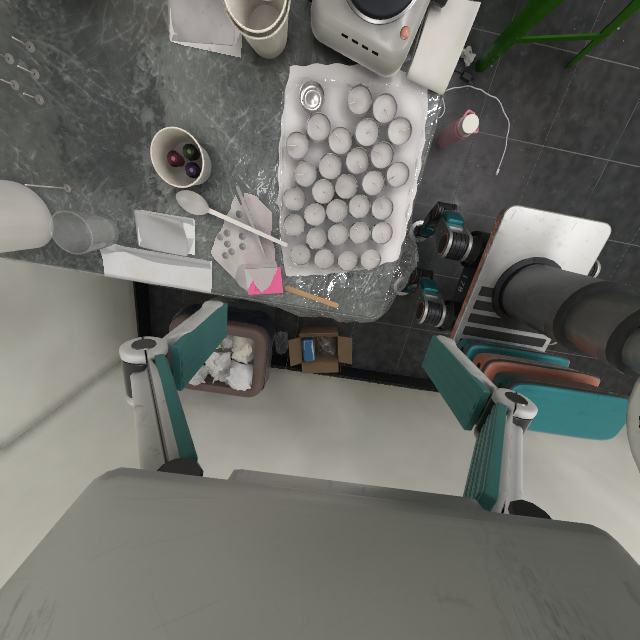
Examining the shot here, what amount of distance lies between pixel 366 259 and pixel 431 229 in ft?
2.323

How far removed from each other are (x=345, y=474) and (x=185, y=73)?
3.450 feet

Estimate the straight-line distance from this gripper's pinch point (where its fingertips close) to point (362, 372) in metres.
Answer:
1.364

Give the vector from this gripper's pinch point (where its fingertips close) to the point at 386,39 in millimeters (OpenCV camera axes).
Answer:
(78, -365, 165)

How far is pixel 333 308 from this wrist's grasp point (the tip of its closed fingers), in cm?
36.6

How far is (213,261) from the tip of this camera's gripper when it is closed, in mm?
406

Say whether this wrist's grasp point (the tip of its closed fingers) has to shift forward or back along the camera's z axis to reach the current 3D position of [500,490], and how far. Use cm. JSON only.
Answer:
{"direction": "back", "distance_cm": 9.6}

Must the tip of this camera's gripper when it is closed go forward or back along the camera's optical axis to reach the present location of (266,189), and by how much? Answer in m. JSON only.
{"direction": "forward", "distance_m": 0.282}

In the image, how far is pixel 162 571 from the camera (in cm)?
3.5

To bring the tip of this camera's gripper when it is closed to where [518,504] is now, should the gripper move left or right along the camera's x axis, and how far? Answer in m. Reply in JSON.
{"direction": "right", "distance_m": 0.036}

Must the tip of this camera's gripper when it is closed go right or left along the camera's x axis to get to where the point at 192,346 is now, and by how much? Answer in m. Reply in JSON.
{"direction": "left", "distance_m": 0.066}

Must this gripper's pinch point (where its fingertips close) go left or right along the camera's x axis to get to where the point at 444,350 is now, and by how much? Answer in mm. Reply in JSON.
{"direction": "right", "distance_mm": 68}

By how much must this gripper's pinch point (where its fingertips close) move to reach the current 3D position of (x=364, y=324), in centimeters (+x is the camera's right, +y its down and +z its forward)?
(23.0, 1.2, 124.7)

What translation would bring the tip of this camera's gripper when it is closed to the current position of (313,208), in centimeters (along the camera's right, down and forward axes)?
(-1.7, -20.1, 28.1)

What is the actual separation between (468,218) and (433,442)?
995mm

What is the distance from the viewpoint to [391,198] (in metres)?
0.459

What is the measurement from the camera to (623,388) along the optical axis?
156.9 centimetres

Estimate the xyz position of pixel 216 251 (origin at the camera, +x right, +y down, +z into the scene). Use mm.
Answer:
(-190, -126, 493)

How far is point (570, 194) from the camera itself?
1180 millimetres

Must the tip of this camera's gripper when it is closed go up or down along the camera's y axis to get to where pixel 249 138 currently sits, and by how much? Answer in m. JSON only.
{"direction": "up", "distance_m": 0.301}
